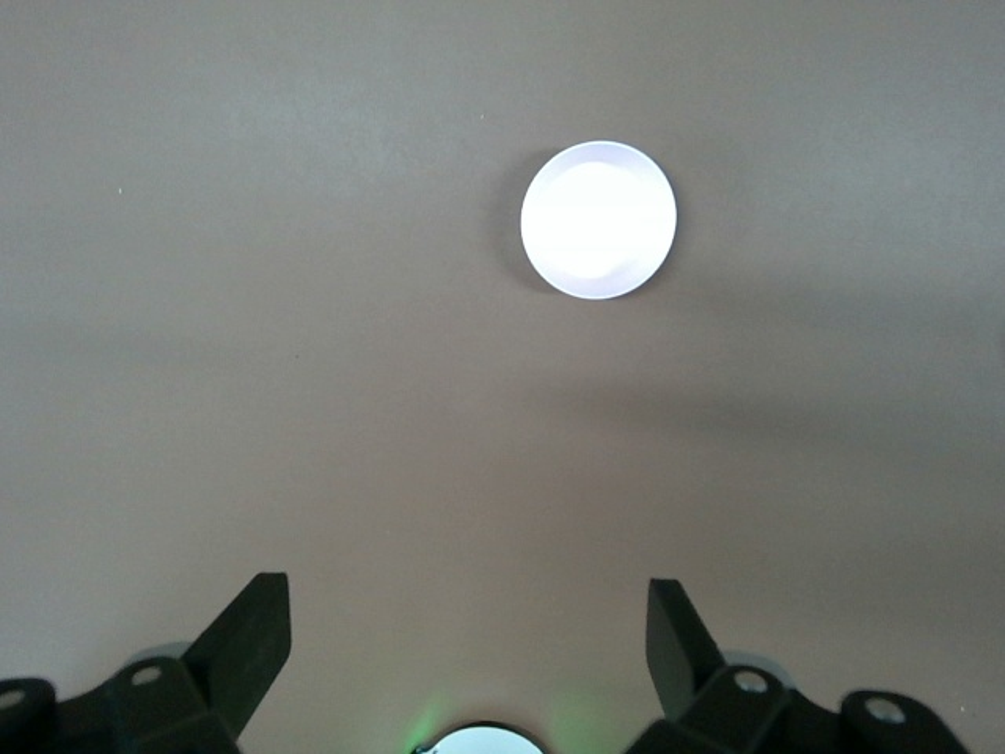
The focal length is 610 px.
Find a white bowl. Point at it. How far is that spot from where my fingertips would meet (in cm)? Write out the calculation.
Where the fingertips would meet: pixel (469, 614), depth ≈ 16.4 cm
White bowl: pixel (599, 219), depth ≈ 49.4 cm
Forward = object depth - fingertip depth = 49.4 - 16.4 = 33.0 cm
Right of the fingertips ≈ 8.5 cm
Down from the fingertips ≈ -19.6 cm
Distance = √(forward² + right² + down²) = √(33.0² + 8.5² + (-19.6)²) = 39.3 cm
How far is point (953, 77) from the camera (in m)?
0.47
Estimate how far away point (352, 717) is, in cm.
67.6
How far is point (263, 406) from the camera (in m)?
0.58
